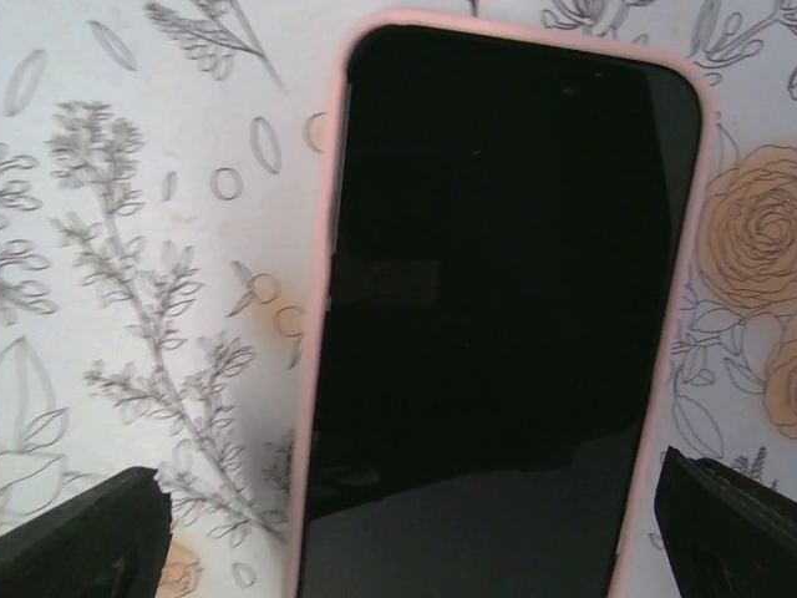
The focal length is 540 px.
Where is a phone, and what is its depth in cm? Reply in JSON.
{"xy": [492, 287], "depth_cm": 11.3}
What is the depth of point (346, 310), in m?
0.11
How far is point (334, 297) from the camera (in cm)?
11.3
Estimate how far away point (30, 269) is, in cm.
10.9
